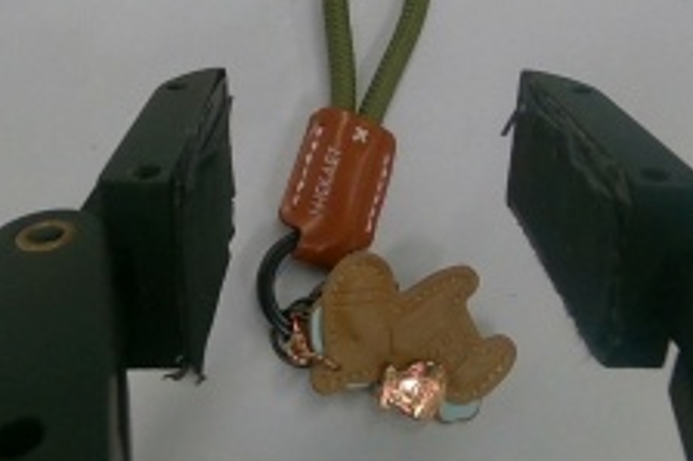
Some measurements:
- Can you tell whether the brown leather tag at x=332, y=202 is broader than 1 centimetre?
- Yes.
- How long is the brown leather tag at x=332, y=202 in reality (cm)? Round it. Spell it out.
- Four centimetres.
